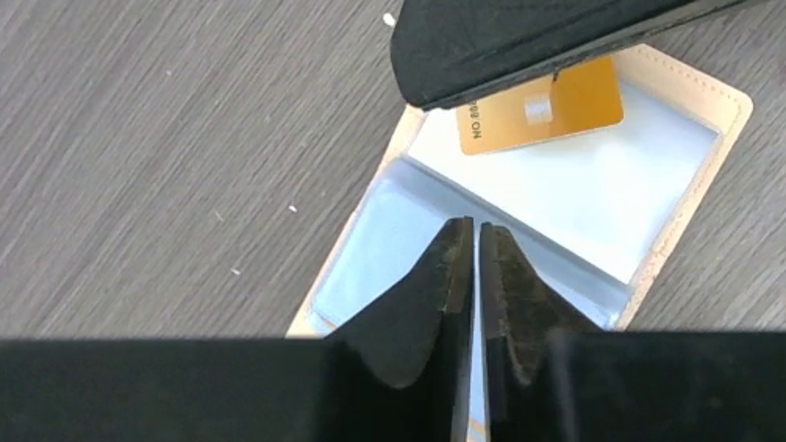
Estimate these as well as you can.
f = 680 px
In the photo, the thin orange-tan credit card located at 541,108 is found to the right of the gripper.
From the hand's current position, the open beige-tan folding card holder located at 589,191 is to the right.
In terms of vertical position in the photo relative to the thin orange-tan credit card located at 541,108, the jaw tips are further down.
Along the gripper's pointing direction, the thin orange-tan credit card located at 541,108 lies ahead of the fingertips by 74 millimeters.
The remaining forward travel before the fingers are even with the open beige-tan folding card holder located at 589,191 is 55 millimeters.
